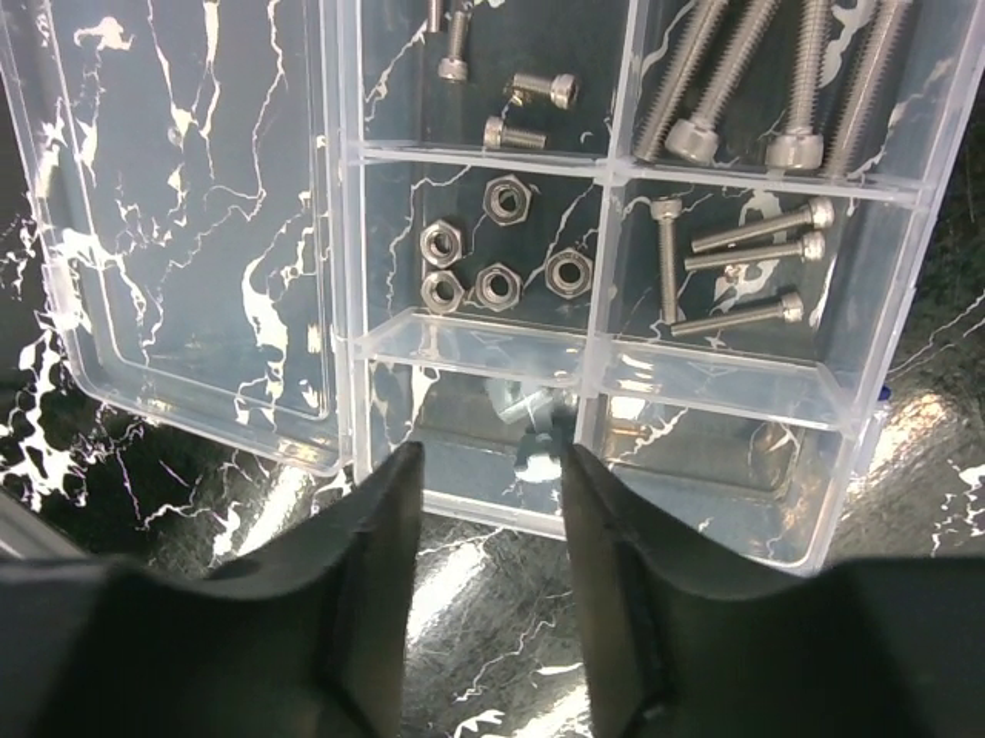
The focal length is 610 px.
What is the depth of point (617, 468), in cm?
19.9
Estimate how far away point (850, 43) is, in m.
0.14
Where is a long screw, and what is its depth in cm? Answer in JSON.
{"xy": [674, 77], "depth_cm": 14.9}
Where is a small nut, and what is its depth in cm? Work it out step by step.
Location: (508, 199)
Edges: (507, 176), (507, 225)
Size in the image = 225 - 176 = 49 px
Physical size ≈ 1.4 cm
Depth = focal length × physical size / size in the image = 610 × 1.4 / 49 = 17.4 cm
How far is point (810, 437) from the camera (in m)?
0.17
